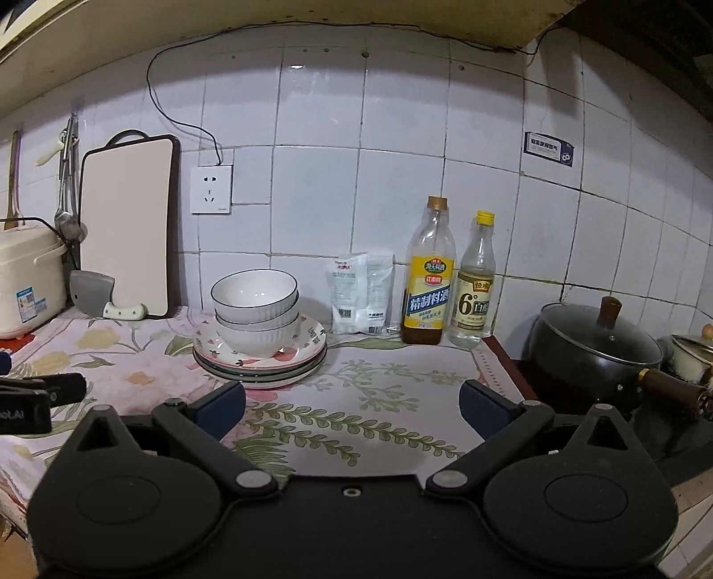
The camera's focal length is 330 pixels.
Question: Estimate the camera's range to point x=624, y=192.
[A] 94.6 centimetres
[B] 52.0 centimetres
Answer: B

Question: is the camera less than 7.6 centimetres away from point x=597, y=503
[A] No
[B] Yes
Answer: B

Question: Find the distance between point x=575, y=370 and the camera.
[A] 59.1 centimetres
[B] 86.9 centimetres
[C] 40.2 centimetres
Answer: C

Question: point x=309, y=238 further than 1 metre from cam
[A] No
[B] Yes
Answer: A

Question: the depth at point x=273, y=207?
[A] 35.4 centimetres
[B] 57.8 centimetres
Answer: B

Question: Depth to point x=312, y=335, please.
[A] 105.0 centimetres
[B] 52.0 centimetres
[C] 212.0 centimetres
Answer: B

